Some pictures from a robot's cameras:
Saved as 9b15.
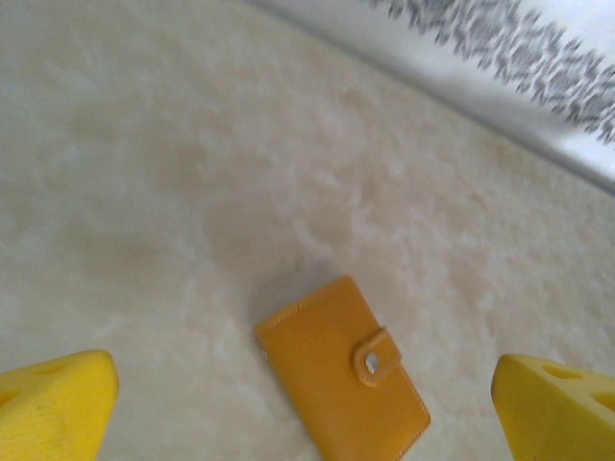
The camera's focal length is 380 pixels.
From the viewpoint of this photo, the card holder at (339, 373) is 21.1 cm away.
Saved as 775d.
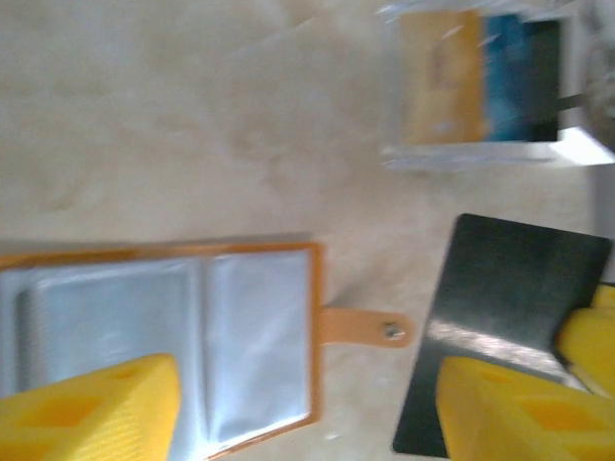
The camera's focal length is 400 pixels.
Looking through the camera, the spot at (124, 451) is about 6.7 cm away.
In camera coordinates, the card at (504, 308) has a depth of 12.7 cm.
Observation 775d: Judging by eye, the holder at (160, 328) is 16.7 cm from the camera.
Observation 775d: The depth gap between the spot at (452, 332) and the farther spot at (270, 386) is 7.4 cm.
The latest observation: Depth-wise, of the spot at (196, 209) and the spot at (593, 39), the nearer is the spot at (196, 209).
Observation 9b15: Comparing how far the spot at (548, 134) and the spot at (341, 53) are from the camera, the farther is the spot at (548, 134).
